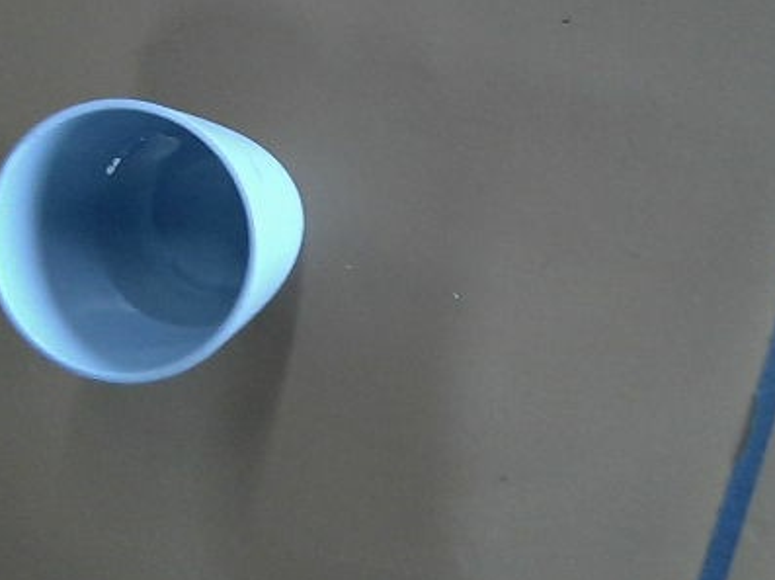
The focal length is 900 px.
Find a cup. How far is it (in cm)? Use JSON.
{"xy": [145, 229], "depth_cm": 33.6}
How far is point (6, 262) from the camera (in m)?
0.26
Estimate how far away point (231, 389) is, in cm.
35.5
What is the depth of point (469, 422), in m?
0.35
